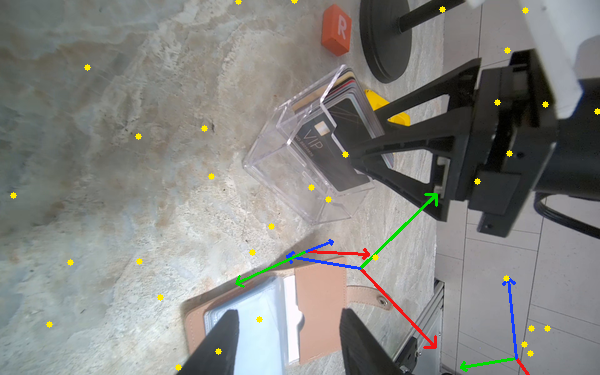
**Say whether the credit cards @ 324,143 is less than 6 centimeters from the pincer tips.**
No

